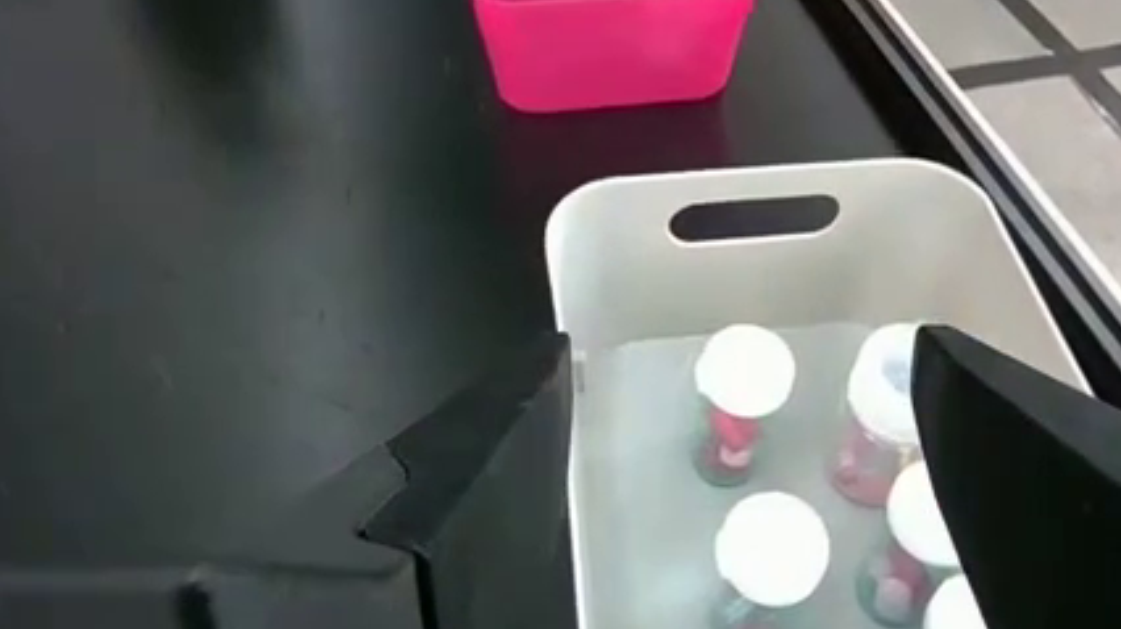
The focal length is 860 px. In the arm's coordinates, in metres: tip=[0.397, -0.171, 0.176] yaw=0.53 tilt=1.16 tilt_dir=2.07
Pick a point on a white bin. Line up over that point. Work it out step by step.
White bin: pixel (630, 288)
Where the gripper would land: below the picture
Error right in the picture ≈ -0.021 m
Error up in the picture ≈ 0.134 m
Picture right, in the arm's axes = (cos(yaw), sin(yaw)) = (cos(0.53), sin(0.53)) = (0.863, 0.506)
Picture up, in the arm's axes = (-sin(yaw), cos(yaw)) = (-0.506, 0.863)
Move = error right × picture right + error up × picture up = -0.021 × (0.863, 0.506) + 0.134 × (-0.506, 0.863) = (-0.086, 0.105) m
Goal = tip + move = (0.397, -0.171) + (-0.086, 0.105) = (0.311, -0.066) m
Length of the move = √((-0.086)² + 0.105²) = 0.136 m
Lined up before moving (within 0.02 m)? 0.136 ≥ 0.02, so no
